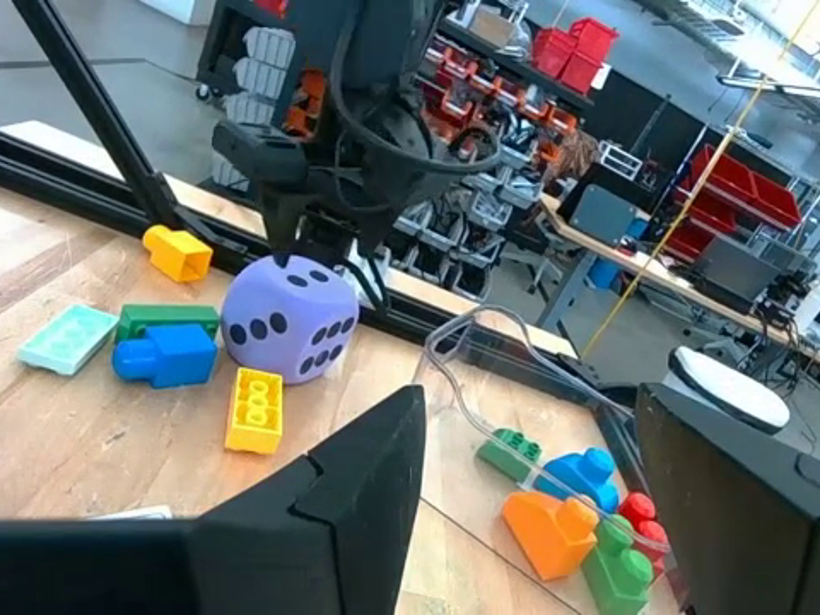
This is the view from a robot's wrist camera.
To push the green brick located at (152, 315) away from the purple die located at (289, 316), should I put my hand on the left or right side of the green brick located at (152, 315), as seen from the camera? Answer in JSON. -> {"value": "right"}
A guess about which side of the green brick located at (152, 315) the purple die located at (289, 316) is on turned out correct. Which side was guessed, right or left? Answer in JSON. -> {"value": "right"}
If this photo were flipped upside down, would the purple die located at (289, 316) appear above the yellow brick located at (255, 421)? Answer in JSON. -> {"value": "no"}
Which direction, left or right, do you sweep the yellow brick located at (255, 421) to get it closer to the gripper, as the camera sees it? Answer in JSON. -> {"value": "right"}
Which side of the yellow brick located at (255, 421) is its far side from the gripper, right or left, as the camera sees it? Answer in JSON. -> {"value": "left"}
